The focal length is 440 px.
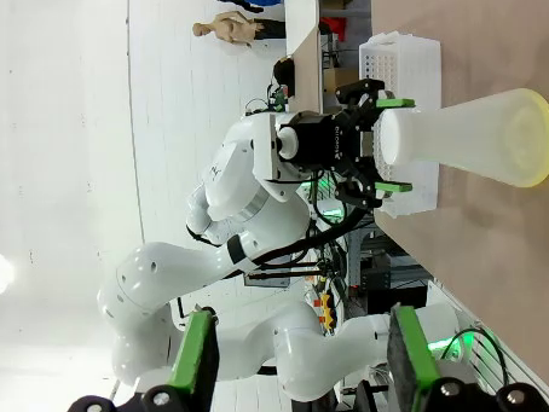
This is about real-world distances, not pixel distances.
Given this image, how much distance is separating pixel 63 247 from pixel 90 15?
2132mm

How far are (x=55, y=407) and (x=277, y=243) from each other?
326.5cm

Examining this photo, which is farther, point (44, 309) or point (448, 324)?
point (44, 309)

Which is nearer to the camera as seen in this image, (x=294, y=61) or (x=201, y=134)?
(x=294, y=61)

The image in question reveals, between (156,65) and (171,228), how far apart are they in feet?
4.811

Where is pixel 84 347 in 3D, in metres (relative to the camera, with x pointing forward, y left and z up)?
(3.577, 1.731, -1.269)

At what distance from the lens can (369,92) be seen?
1.573 ft

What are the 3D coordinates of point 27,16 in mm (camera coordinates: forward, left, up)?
(3207, 2193, 1692)

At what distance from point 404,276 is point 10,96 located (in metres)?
3.550

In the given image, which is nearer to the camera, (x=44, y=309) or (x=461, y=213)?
(x=461, y=213)

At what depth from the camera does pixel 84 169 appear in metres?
3.668

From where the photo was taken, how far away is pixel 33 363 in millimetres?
3323

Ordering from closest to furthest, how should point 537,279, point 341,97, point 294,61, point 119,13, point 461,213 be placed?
point 537,279 → point 341,97 → point 461,213 → point 294,61 → point 119,13

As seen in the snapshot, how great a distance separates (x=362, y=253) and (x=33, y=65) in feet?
10.496

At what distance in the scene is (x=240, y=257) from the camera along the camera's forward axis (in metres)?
0.650

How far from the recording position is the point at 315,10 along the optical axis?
1513 millimetres

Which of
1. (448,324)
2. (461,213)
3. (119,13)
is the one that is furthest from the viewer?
(119,13)

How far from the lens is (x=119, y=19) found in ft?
11.028

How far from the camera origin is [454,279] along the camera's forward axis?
61.8 cm

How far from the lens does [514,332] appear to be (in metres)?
0.449

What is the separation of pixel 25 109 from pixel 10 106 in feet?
0.553

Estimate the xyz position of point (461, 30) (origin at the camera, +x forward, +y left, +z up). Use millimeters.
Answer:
(532, -254, 242)

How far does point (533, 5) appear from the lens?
36.9 cm
